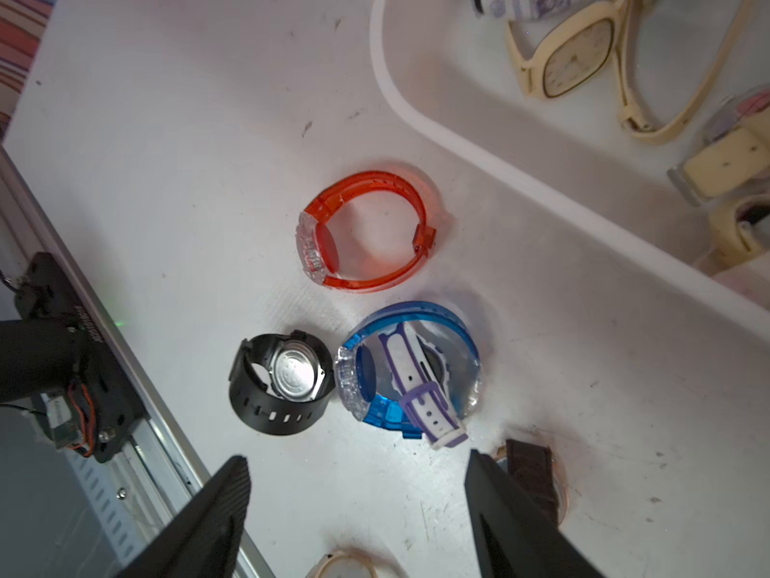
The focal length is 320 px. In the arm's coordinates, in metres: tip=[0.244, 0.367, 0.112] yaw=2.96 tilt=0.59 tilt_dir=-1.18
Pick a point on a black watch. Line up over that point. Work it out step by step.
Black watch: at (283, 384)
Going straight down, the gripper lands at: (407, 412)
Gap right in the picture ≈ -0.081 m
Gap up in the picture ≈ -0.002 m
Picture right, in the arm's axes = (cos(yaw), sin(yaw)) = (cos(2.96), sin(2.96)) = (-0.984, 0.181)
Picture up, in the arm's axes = (-sin(yaw), cos(yaw)) = (-0.181, -0.984)
Move = gap right × picture right + gap up × picture up = -0.081 × (-0.984, 0.181) + (-0.002) × (-0.181, -0.984) = (0.080, -0.013) m
Target = tip + move = (0.244, 0.367) + (0.080, -0.013) = (0.324, 0.354) m
Length of the move = √(0.080² + (-0.013)²) = 0.081 m
Lined up to begin with (within 0.02 m)? 0.081 ≥ 0.02, so no
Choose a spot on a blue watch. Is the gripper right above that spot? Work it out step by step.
Blue watch: at (381, 409)
Going straight down, the gripper lands at: (407, 412)
Gap right in the picture ≈ -0.019 m
Gap up in the picture ≈ -0.009 m
Picture right, in the arm's axes = (cos(yaw), sin(yaw)) = (cos(2.96), sin(2.96)) = (-0.984, 0.181)
Picture up, in the arm's axes = (-sin(yaw), cos(yaw)) = (-0.181, -0.984)
Move = gap right × picture right + gap up × picture up = -0.019 × (-0.984, 0.181) + (-0.009) × (-0.181, -0.984) = (0.020, 0.005) m
Target = tip + move = (0.244, 0.367) + (0.020, 0.005) = (0.264, 0.372) m
Length of the move = √(0.020² + 0.005²) = 0.021 m
Lined up (within 0.02 m)? 0.021 ≥ 0.02, so no
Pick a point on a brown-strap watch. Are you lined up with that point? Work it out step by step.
Brown-strap watch: at (530, 466)
Going straight down, the gripper lands at: (407, 412)
Gap right in the picture ≈ 0.053 m
Gap up in the picture ≈ -0.025 m
Picture right, in the arm's axes = (cos(yaw), sin(yaw)) = (cos(2.96), sin(2.96)) = (-0.984, 0.181)
Picture up, in the arm's axes = (-sin(yaw), cos(yaw)) = (-0.181, -0.984)
Move = gap right × picture right + gap up × picture up = 0.053 × (-0.984, 0.181) + (-0.025) × (-0.181, -0.984) = (-0.048, 0.034) m
Target = tip + move = (0.244, 0.367) + (-0.048, 0.034) = (0.196, 0.401) m
Length of the move = √((-0.048)² + 0.034²) = 0.059 m
Lined up (within 0.02 m)? 0.059 ≥ 0.02, so no
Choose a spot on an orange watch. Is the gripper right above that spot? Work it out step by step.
Orange watch: at (315, 245)
Going straight down, the gripper lands at: (407, 412)
Gap right in the picture ≈ -0.053 m
Gap up in the picture ≈ 0.074 m
Picture right, in the arm's axes = (cos(yaw), sin(yaw)) = (cos(2.96), sin(2.96)) = (-0.984, 0.181)
Picture up, in the arm's axes = (-sin(yaw), cos(yaw)) = (-0.181, -0.984)
Move = gap right × picture right + gap up × picture up = -0.053 × (-0.984, 0.181) + 0.074 × (-0.181, -0.984) = (0.039, -0.082) m
Target = tip + move = (0.244, 0.367) + (0.039, -0.082) = (0.283, 0.285) m
Length of the move = √(0.039² + (-0.082)²) = 0.091 m
Lined up (within 0.02 m)? 0.091 ≥ 0.02, so no
